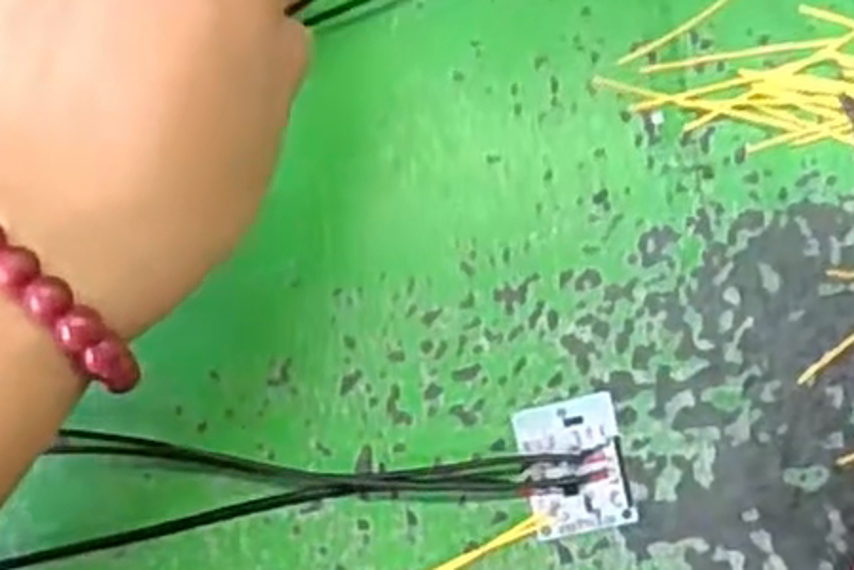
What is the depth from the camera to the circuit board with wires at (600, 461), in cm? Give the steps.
Opposite edges: (559, 401), (588, 535)
True size across the view ≈ 3.3 cm
Size in pixels = sqrt((588 - 559)^2 + (535 - 401)^2) = 137 px
Focal length ≈ 1220 px
Distance from the camera = focal length * true size / size in pixels = 1220 * 3.3 / 137 = 29.4 cm
